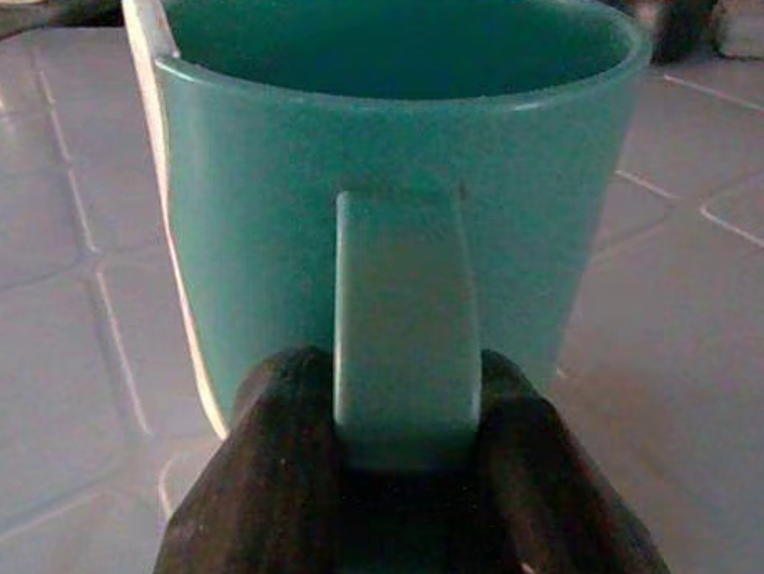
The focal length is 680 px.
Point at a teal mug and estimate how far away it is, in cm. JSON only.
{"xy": [388, 143], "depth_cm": 8.0}
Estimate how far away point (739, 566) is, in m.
0.131
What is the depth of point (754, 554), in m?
0.133
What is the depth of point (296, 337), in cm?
10.0
